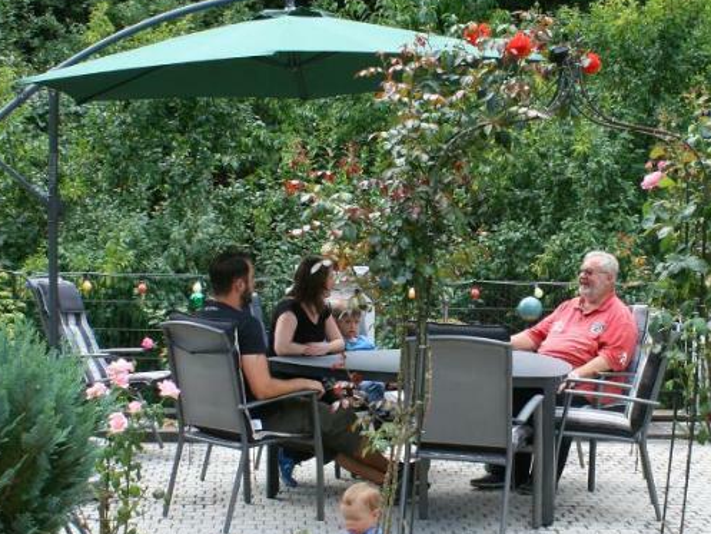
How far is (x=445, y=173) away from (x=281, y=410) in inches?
89.4

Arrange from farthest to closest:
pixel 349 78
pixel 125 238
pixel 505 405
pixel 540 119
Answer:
pixel 125 238, pixel 349 78, pixel 505 405, pixel 540 119

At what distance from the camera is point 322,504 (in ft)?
22.7

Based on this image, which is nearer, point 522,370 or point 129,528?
point 129,528

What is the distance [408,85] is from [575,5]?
1390cm

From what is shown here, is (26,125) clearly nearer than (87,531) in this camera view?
No

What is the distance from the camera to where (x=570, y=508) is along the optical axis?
721cm

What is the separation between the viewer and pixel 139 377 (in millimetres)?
7138

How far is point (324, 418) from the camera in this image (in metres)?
6.85

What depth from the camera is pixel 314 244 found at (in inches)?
422

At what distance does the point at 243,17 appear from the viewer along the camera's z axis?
1917 cm

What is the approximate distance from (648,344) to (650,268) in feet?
4.82

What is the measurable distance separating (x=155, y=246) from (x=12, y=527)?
811 centimetres

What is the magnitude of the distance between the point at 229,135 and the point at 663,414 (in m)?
5.32

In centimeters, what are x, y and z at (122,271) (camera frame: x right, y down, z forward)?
(-171, 3, 1076)

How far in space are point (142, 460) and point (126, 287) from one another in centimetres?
206

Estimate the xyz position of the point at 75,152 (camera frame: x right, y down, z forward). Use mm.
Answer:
(-2543, -1041, 13309)

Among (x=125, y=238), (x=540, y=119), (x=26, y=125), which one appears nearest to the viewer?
(x=540, y=119)

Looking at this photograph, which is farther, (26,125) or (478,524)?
(26,125)

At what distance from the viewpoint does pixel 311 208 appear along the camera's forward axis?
5.23 metres

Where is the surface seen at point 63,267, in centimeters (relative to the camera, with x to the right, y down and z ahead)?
(-222, 0, 1115)

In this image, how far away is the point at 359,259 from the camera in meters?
5.14

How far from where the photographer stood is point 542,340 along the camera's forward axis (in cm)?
800
